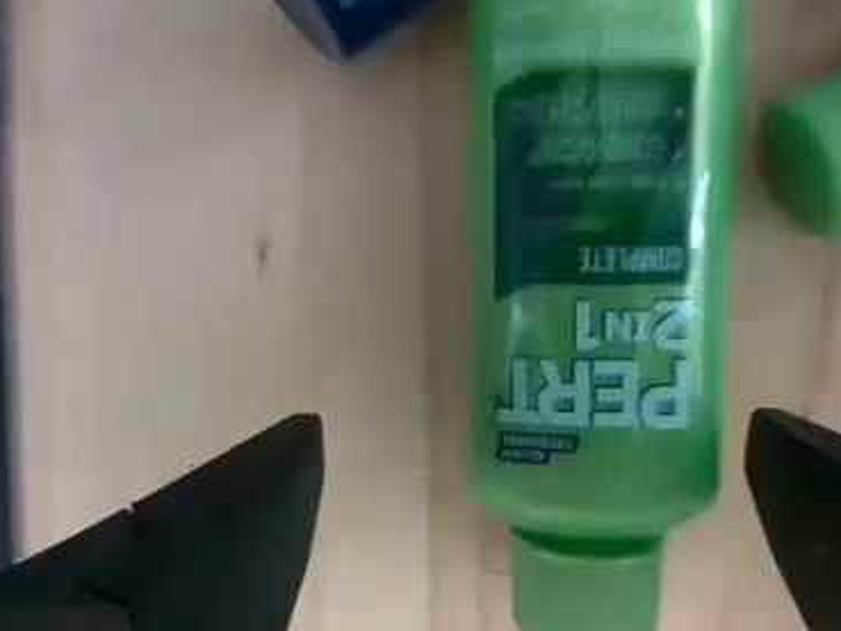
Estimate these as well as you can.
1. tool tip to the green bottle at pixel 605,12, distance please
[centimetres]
6.0 cm.
